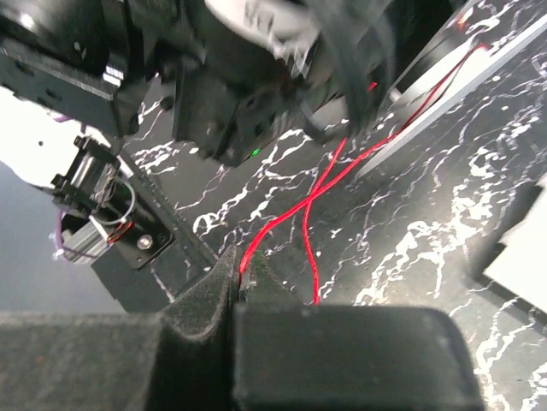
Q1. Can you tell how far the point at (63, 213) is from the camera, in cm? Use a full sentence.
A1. The depth of the point at (63, 213) is 52.8 centimetres.

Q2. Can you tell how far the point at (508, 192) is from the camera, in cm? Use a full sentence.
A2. The depth of the point at (508, 192) is 45.4 centimetres.

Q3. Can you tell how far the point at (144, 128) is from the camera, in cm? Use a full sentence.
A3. The depth of the point at (144, 128) is 56.8 centimetres.

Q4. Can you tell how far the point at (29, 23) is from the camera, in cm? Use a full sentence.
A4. The depth of the point at (29, 23) is 11.1 centimetres.

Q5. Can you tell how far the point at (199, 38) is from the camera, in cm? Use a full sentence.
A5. The depth of the point at (199, 38) is 10.8 centimetres.

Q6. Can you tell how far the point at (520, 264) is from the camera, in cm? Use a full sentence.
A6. The depth of the point at (520, 264) is 37.5 centimetres.

